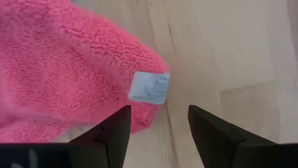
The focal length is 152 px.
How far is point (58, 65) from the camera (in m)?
0.11
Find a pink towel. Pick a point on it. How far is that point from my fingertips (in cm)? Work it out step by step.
Where the fingertips would meet: at (163, 110), depth ≈ 10.9 cm
Pink towel: at (70, 74), depth ≈ 10.8 cm
Forward = object depth − fingertip depth = 10.8 − 10.9 = -0.1 cm
Right of the fingertips ≈ -6.7 cm
Down from the fingertips ≈ -2.6 cm
Total distance = √(forward² + right² + down²) = √((-0.1)² + (-6.7)² + (-2.6)²) = 7.2 cm
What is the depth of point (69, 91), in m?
0.11
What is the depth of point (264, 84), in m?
0.13
